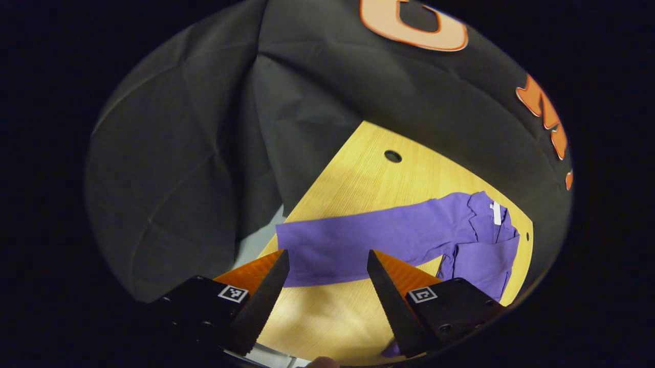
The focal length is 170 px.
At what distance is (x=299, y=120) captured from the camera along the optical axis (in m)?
0.614

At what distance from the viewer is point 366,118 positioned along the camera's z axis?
0.538 metres

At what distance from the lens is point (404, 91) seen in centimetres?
35.2

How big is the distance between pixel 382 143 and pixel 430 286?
51.0cm

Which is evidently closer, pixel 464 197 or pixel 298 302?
pixel 298 302

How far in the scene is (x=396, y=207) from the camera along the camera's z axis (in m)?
0.355

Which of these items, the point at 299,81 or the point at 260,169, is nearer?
the point at 299,81

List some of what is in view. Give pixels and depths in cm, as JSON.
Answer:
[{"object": "wooden table", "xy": [358, 174], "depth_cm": 41.7}, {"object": "purple garment", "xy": [409, 235], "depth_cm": 30.9}]

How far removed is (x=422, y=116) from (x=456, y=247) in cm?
43.5

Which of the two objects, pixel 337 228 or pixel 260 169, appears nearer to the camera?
pixel 337 228

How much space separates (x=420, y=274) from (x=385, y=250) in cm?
21.4

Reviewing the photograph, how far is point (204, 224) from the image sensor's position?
0.584 metres

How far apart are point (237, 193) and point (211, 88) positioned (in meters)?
0.588

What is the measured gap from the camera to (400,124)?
1.568 ft

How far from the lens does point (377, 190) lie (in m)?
0.386

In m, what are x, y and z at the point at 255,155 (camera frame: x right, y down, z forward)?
(-0.344, -0.179, 0.730)

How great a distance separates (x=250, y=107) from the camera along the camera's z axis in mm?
547

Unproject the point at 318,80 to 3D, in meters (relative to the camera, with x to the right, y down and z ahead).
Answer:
(-0.026, -0.412, 0.439)
